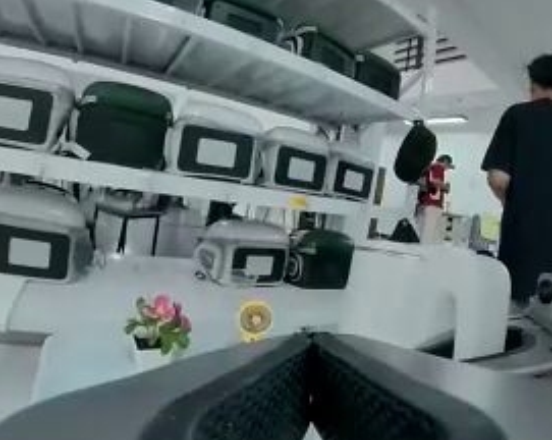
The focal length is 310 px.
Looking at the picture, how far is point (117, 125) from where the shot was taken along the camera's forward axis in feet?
2.73

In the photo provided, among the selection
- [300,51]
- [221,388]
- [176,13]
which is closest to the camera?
[221,388]

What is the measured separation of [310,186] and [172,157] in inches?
21.65

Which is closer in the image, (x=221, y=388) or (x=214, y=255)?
(x=221, y=388)

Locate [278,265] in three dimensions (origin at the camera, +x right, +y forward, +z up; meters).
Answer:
(0.007, 1.299, -0.194)

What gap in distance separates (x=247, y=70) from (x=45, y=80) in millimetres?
647

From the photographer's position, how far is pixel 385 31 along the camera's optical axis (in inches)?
49.15

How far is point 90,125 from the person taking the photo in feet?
2.59

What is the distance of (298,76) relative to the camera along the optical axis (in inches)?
38.61

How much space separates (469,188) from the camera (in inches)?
168.89

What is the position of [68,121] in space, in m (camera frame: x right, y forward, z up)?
(-0.602, 0.773, 0.265)

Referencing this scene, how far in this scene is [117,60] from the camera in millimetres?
1100

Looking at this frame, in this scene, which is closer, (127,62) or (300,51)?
(300,51)

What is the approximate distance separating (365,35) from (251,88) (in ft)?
2.19

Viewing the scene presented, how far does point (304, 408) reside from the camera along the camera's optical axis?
106 mm

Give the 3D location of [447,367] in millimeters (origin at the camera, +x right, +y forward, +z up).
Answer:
(53, 87, -49)

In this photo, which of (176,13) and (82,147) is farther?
(82,147)

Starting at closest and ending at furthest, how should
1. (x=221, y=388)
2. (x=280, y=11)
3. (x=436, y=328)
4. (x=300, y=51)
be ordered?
(x=221, y=388)
(x=436, y=328)
(x=300, y=51)
(x=280, y=11)

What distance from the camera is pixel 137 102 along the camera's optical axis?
85.5 cm

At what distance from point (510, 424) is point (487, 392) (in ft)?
0.05

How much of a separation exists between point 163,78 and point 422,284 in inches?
53.10

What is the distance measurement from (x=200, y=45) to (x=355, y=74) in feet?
2.13

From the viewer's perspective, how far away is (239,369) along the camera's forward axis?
0.09 meters
